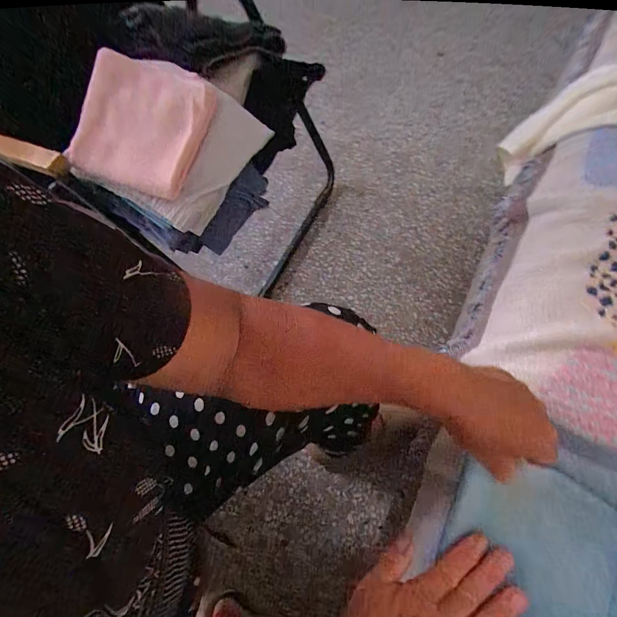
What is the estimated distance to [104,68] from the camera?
481 mm

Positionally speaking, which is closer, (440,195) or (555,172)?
(555,172)

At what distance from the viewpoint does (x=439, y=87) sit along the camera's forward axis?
103.7 centimetres

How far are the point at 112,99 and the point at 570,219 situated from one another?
61.8 cm

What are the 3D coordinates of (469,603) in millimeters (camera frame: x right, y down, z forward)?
(131, 240, 290)

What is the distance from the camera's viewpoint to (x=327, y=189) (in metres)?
0.985

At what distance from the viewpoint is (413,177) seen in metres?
1.050

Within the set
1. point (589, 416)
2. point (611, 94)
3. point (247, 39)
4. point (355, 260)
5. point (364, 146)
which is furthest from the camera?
point (364, 146)

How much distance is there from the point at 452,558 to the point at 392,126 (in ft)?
3.445

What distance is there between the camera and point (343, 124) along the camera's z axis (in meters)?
1.113

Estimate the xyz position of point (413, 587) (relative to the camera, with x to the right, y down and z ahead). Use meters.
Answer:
(0.088, 0.233, 0.296)

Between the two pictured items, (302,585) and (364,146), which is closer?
(302,585)

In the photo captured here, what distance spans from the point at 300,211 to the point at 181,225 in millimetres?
553

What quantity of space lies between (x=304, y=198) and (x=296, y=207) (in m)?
0.034

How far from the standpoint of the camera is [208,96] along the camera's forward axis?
0.483 metres

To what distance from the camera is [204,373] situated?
310mm

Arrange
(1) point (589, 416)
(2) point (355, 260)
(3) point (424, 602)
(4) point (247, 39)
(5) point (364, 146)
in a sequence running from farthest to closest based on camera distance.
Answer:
(5) point (364, 146) > (2) point (355, 260) > (4) point (247, 39) > (1) point (589, 416) > (3) point (424, 602)

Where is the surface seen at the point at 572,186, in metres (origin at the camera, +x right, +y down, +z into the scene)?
(0.333, -0.154, 0.449)

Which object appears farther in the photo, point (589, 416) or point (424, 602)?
point (589, 416)

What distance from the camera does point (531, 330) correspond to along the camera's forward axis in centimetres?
39.0

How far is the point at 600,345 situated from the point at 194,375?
1.299 feet

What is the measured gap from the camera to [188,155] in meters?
0.513

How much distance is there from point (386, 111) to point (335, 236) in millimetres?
392
